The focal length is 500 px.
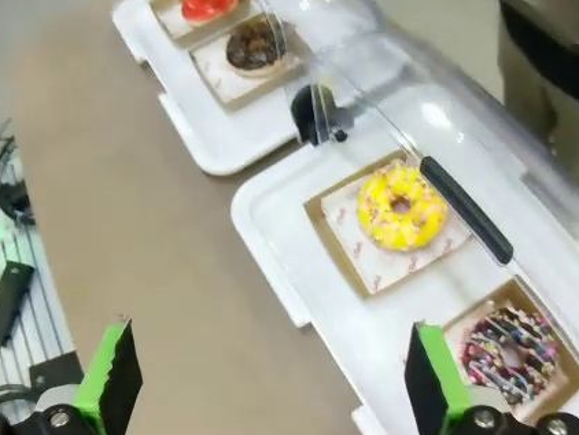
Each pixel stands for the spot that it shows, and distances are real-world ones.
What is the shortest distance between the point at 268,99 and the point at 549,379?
0.471m

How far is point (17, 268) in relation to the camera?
0.771 metres

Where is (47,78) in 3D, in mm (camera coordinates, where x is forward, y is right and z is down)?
(789, -428, -246)

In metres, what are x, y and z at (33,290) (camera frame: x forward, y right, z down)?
(0.768, -0.434, 0.128)

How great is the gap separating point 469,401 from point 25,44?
1025mm

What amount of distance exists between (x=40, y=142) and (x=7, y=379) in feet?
1.292

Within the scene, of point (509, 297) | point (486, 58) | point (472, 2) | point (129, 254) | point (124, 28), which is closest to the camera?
point (509, 297)

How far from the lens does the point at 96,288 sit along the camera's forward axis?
1.881 feet

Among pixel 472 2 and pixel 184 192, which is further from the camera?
pixel 472 2

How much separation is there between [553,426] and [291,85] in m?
0.598

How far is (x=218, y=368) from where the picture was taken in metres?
0.502

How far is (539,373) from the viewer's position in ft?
1.305

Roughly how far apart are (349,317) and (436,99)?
0.772 feet

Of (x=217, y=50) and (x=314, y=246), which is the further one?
(x=217, y=50)

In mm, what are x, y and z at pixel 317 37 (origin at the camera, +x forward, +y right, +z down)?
(444, 28, -167)

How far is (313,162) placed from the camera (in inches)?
22.66

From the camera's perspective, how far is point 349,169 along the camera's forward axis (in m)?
0.577

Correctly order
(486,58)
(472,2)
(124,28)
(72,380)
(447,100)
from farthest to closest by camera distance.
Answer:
(472,2)
(486,58)
(124,28)
(72,380)
(447,100)

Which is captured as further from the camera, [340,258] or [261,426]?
[340,258]

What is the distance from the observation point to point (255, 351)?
50.4 centimetres

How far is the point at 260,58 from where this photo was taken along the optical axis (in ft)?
2.164

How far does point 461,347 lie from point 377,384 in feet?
0.285

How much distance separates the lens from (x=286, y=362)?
49.2 cm
